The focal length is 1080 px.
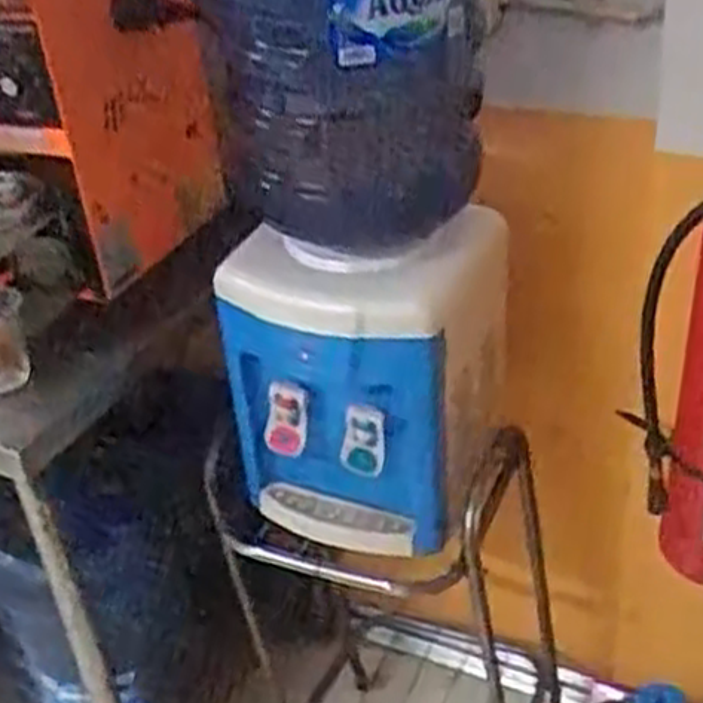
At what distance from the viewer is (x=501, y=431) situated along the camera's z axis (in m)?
1.492

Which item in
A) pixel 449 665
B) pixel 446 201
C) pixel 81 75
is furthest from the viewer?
pixel 449 665

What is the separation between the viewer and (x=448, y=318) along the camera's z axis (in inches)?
53.52

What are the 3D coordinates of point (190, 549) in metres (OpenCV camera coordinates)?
(-0.227, 0.279, 1.509)

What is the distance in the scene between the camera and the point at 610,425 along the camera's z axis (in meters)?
1.575

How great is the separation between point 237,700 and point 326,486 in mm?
401

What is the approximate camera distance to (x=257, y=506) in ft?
4.617

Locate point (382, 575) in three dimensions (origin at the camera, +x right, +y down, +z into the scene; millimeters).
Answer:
(39, 283, 1342)

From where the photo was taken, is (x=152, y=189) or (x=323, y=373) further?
(x=152, y=189)

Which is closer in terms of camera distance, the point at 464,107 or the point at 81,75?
the point at 464,107

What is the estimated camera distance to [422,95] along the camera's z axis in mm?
1083

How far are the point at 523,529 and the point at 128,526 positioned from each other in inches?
22.86

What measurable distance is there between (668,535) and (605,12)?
2.049 ft

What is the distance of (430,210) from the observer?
1226 mm

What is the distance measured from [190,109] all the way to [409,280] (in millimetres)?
370

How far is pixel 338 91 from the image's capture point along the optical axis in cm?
112.0

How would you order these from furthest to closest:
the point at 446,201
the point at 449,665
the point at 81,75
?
the point at 449,665 > the point at 81,75 > the point at 446,201

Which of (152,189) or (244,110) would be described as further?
(152,189)

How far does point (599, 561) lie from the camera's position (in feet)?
5.639

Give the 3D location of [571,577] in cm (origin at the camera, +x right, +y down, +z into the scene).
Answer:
(36.5, 37.5, 176.2)

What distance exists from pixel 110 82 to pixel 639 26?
0.641 m

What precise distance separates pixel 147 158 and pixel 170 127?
0.061 meters

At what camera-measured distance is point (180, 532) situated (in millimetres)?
1509
